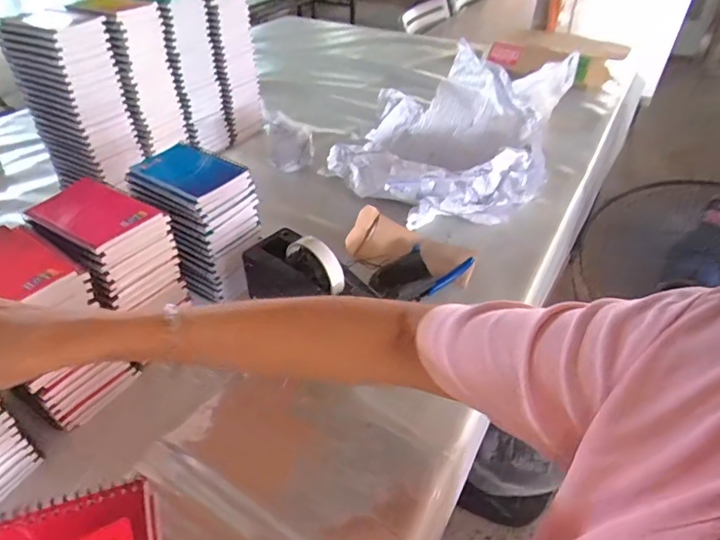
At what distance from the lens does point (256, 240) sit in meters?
0.661

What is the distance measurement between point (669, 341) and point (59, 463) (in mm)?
575

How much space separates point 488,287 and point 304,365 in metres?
0.431

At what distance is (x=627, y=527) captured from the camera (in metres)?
0.249

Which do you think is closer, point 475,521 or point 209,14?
point 209,14

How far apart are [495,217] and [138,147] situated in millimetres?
578

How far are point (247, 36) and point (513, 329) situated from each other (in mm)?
810

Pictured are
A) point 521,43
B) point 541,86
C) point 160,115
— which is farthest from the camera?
point 521,43

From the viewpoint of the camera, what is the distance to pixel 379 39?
1.470 m

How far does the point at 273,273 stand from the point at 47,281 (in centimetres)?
22.5

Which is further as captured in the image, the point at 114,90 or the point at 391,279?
the point at 114,90

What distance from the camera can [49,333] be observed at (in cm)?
31.4

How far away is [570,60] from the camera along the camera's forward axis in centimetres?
93.9

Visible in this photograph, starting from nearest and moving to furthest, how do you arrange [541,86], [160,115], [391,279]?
[391,279]
[160,115]
[541,86]

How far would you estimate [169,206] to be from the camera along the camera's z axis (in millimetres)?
586

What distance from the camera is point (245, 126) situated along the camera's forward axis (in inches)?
38.82

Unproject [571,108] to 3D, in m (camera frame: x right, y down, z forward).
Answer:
(0.460, -0.351, 1.099)

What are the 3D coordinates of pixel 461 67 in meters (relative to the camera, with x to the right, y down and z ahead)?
(0.163, -0.324, 0.811)

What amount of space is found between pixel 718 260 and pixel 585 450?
2.429ft

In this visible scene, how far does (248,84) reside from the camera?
37.45 inches

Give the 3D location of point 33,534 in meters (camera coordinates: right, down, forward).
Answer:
(-0.184, 0.149, 0.284)

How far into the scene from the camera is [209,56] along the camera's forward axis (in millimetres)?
876

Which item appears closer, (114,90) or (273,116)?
(114,90)
